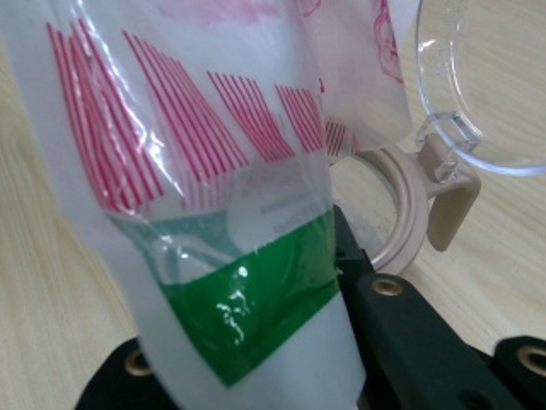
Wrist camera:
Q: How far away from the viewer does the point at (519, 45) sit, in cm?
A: 31.9 cm.
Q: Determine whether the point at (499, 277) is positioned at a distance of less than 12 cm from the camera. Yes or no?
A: No.
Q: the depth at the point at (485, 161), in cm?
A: 11.1 cm.
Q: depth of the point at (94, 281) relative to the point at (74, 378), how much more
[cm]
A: 3.0 cm.
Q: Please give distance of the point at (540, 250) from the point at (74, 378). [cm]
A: 26.1 cm.
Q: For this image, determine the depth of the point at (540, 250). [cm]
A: 21.1 cm.
